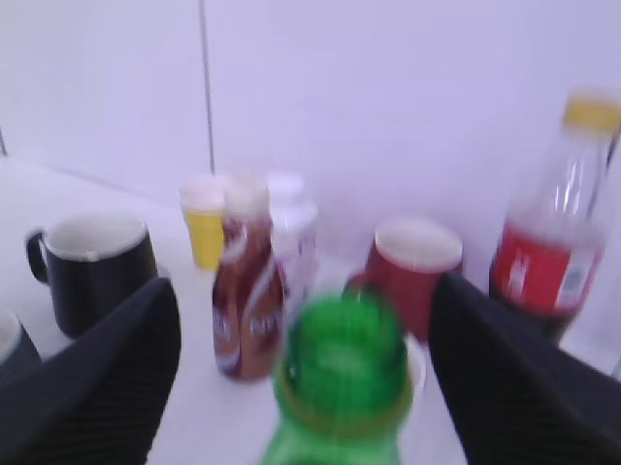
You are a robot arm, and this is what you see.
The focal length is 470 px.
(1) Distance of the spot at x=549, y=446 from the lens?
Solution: The camera is separated from the spot at x=549, y=446 by 6.9 cm.
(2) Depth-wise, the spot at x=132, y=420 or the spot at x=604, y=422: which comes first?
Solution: In the comparison between the spot at x=132, y=420 and the spot at x=604, y=422, the closer to the camera is the spot at x=604, y=422.
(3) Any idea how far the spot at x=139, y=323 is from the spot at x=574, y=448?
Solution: The straight-line distance between the spot at x=139, y=323 and the spot at x=574, y=448 is 7.6 cm.
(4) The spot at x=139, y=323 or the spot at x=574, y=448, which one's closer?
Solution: Comparing the spot at x=574, y=448 and the spot at x=139, y=323, the smaller distance from the camera belongs to the spot at x=574, y=448.
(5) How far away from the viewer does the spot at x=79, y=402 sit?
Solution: The depth of the spot at x=79, y=402 is 7.1 cm.
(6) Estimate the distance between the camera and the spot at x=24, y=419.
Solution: The distance between the lens and the spot at x=24, y=419 is 6.5 cm.
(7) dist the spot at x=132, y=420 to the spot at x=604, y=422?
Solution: As the crow flies, the spot at x=132, y=420 to the spot at x=604, y=422 is 8.0 cm.
